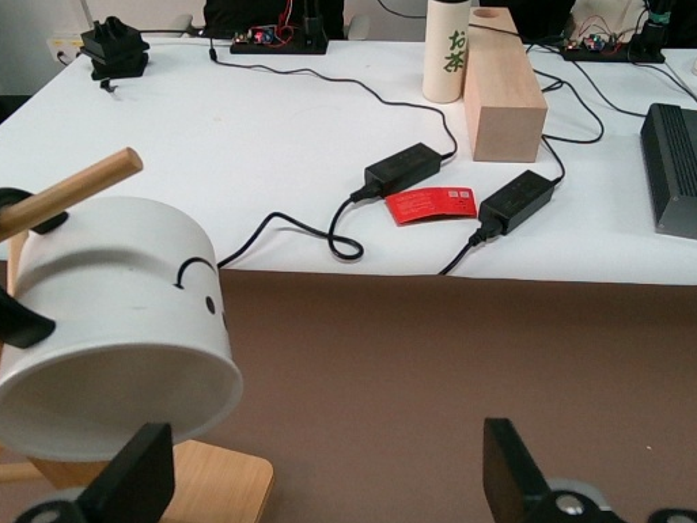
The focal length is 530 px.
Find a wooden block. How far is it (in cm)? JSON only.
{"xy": [506, 106], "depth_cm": 73.3}
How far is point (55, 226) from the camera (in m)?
0.222
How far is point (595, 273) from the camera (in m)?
0.619
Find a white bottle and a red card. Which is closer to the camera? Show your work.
White bottle: pixel (446, 50), depth: about 86.7 cm
Red card: pixel (428, 201), depth: about 70.2 cm
Compare the depths: 70.2 < 86.7
Closer: red card
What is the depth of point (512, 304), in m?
0.576
